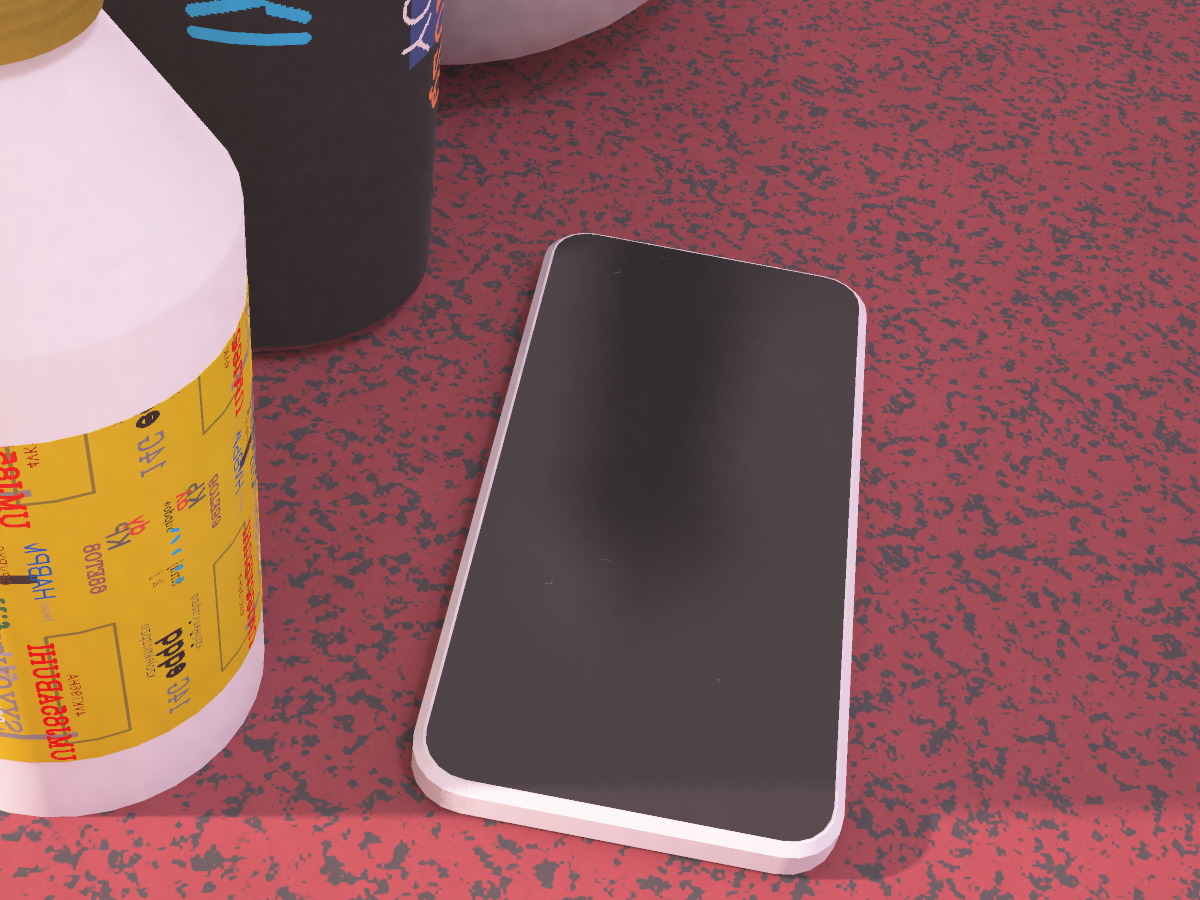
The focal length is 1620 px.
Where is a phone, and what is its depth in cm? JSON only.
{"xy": [661, 564], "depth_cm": 28.6}
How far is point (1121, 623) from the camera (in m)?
0.300
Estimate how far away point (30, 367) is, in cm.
18.3
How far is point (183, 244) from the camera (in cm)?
19.2
